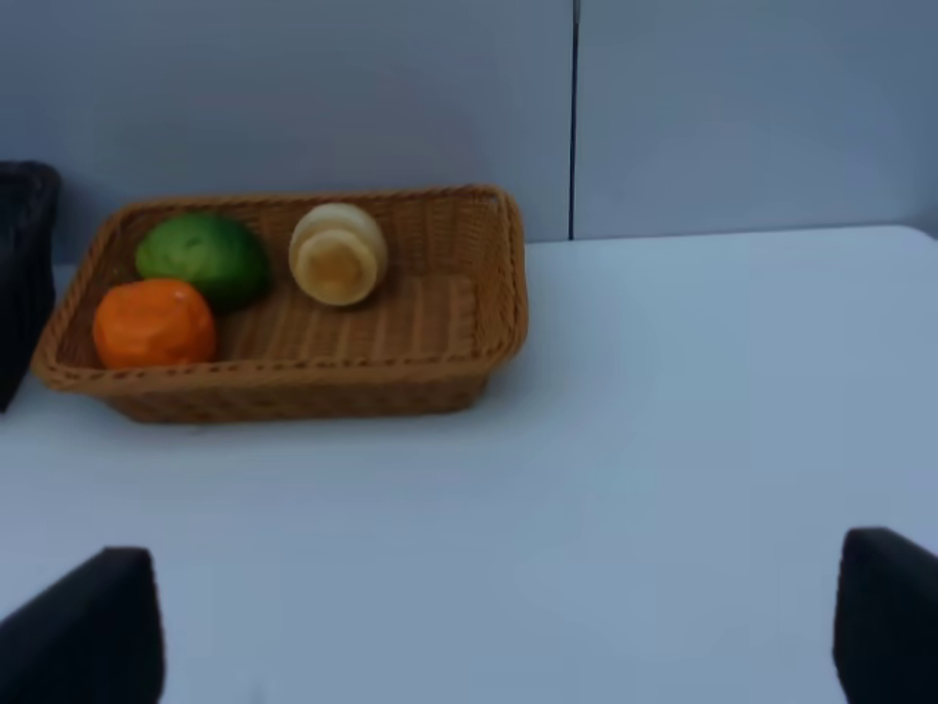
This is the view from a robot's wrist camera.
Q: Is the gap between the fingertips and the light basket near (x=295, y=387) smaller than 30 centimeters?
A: no
